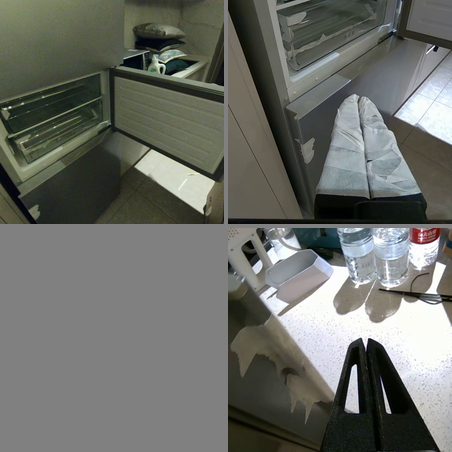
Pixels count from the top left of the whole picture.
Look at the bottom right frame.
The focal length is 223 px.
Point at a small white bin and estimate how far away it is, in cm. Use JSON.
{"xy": [297, 273], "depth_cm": 55.7}
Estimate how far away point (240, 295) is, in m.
0.105
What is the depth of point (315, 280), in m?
0.541
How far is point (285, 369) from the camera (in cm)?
17.6
